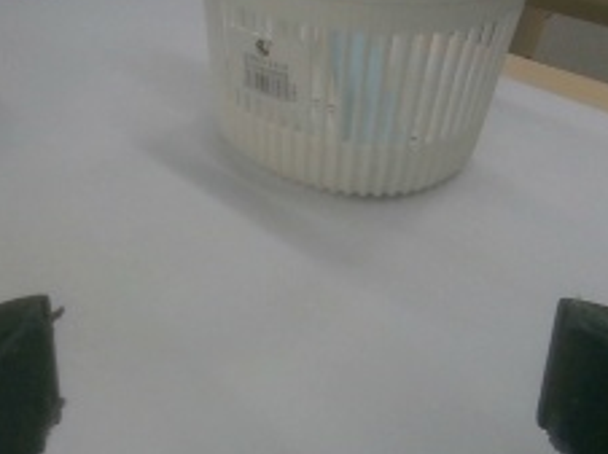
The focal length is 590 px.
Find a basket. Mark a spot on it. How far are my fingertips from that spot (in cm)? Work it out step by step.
Where the fingertips would meet: pixel (290, 318), depth ≈ 11.2 cm
Basket: pixel (367, 84), depth ≈ 25.0 cm
Ahead = object depth - fingertip depth = 25.0 - 11.2 = 13.8 cm
Right of the fingertips ≈ 4.4 cm
Down from the fingertips ≈ -9.2 cm
Straight-line distance = √(ahead² + right² + down²) = √(13.8² + 4.4² + (-9.2)²) = 17.2 cm
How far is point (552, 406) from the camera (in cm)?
9.3
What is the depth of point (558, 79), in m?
0.458
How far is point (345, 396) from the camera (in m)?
0.205
